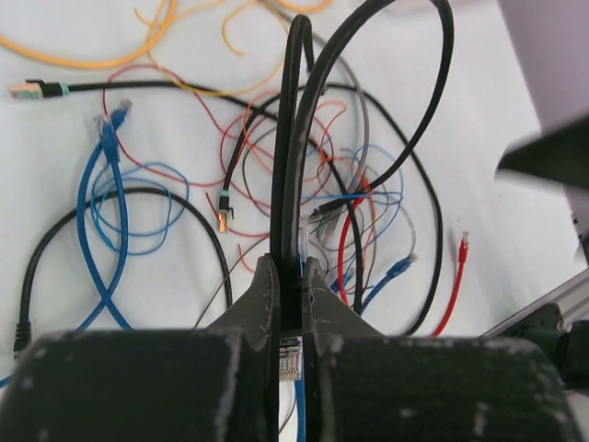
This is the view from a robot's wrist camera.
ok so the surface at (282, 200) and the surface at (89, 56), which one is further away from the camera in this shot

The surface at (89, 56).

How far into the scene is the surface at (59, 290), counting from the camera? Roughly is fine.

31 centimetres.

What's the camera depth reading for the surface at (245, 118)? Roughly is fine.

41 centimetres.

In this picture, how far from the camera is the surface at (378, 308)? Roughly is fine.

44 centimetres.

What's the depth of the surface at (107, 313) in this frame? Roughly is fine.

32 centimetres.

